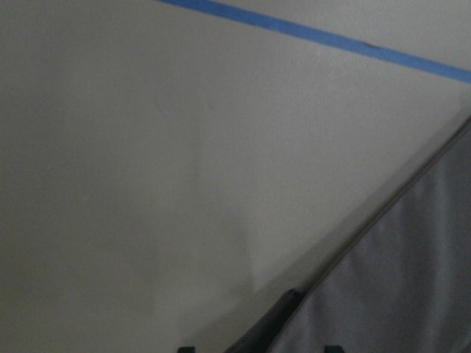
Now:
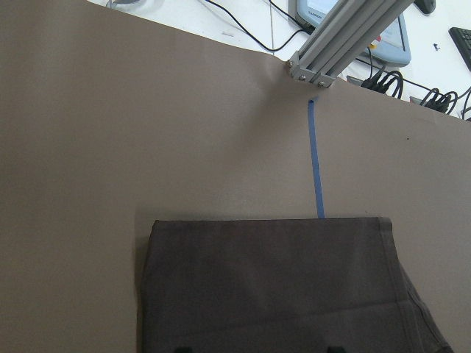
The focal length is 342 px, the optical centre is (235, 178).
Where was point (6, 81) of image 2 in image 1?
out of view
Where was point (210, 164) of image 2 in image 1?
out of view
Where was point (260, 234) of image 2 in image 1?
out of view
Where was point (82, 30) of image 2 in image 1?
out of view
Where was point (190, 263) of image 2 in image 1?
out of view
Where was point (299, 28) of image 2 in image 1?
out of view
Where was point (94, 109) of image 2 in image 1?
out of view
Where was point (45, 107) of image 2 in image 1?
out of view
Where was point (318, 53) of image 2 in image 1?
out of view
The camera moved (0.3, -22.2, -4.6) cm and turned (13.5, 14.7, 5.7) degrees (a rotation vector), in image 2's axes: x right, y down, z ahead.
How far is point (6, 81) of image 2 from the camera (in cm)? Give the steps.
Match in image 1: out of view, so can't triangulate
Estimated depth ≈ 33.4 cm
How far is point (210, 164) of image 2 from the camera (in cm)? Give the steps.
Match in image 1: out of view, so can't triangulate
Estimated depth ≈ 39.0 cm
